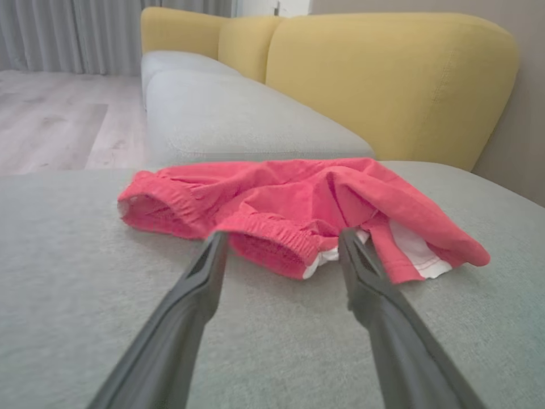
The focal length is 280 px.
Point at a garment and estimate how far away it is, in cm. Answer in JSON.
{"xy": [284, 203], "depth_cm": 25.0}
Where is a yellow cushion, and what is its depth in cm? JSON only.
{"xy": [405, 74], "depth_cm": 70.2}
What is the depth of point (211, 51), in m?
2.437
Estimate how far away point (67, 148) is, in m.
1.253
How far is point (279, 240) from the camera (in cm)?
18.8
